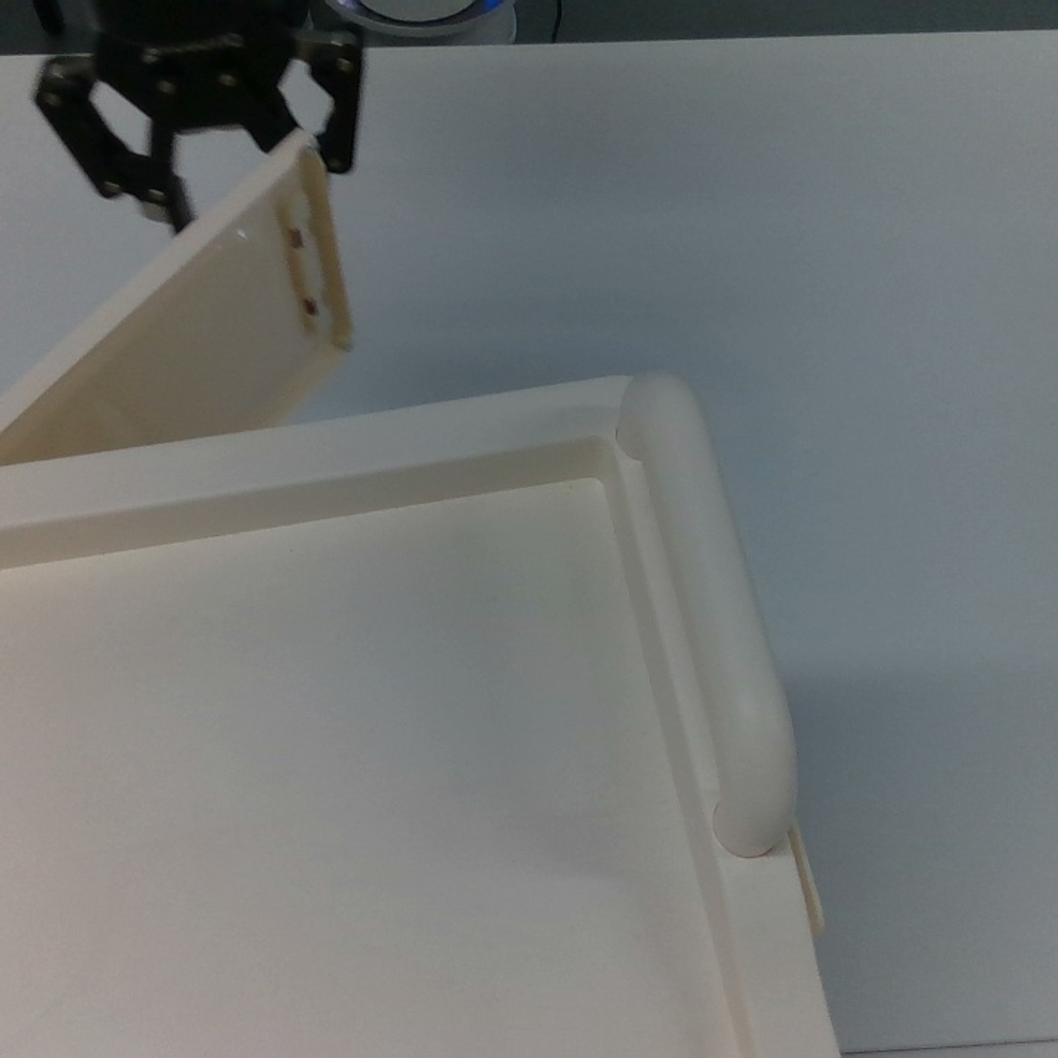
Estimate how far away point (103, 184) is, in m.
0.582
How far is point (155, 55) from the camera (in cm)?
54.0
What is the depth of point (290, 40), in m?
0.542
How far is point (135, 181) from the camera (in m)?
0.588
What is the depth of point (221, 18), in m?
0.508
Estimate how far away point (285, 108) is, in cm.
57.9
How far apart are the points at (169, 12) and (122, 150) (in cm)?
10.7
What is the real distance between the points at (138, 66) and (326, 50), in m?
0.078
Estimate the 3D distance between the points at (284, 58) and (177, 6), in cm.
5.7
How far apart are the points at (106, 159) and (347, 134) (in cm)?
10.6
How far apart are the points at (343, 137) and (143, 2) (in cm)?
10.4
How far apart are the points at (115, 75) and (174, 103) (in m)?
0.026
